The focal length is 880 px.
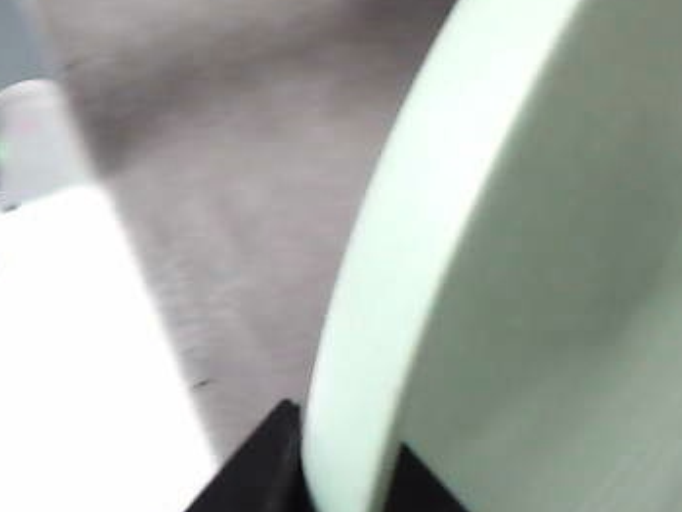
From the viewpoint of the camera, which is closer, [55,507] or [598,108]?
[598,108]

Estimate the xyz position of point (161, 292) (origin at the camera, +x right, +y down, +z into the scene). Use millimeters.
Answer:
(-95, 19, 463)

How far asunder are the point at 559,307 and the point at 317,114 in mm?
330

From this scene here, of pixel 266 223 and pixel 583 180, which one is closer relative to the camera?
pixel 583 180

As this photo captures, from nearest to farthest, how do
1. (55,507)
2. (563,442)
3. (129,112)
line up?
(563,442)
(55,507)
(129,112)

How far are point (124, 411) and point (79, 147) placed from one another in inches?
6.45

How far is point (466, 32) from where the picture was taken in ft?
0.28

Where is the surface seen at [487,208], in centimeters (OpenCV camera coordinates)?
(1.3, -0.4, 8.1)

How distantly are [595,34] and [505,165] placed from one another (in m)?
0.06

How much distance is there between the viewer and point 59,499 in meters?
0.43

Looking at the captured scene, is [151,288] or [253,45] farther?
[253,45]

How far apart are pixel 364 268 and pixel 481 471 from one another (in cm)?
9.5

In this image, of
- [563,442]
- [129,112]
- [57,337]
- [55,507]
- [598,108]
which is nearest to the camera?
[598,108]

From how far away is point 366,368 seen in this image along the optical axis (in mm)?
88

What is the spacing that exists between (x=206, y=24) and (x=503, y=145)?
477mm

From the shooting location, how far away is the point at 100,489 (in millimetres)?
428

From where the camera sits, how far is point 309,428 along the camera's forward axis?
0.10 meters

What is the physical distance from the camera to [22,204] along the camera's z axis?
504 millimetres

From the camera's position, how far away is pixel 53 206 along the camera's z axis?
49.9 cm

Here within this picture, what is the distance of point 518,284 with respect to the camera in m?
0.15

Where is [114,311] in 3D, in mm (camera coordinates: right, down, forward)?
(-120, 29, 464)

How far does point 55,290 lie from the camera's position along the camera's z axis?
477mm

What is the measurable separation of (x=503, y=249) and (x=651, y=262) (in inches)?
2.48
